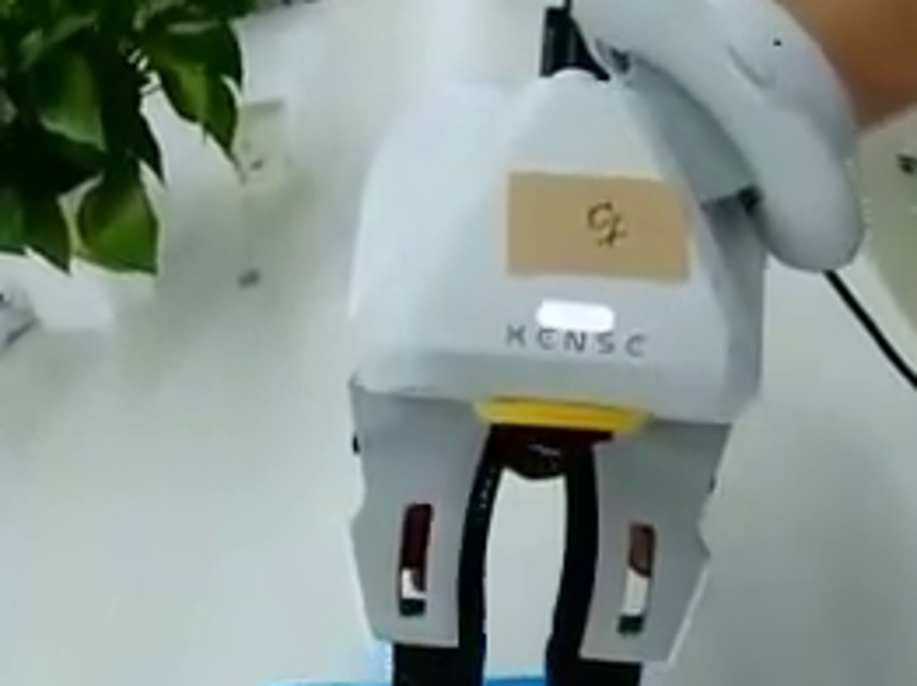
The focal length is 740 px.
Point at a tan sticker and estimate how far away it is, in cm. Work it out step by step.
Position in the image: (575, 225)
Endpoints: (510, 223), (689, 231)
Size in the image = √((689 − 510)² + (231 − 223)²) = 179 px
Physical size ≈ 2.5 cm
Depth = focal length × physical size / size in the image = 740 × 2.5 / 179 = 10.3 cm
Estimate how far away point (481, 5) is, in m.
1.146
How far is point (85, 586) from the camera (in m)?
0.370
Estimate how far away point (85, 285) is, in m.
0.527
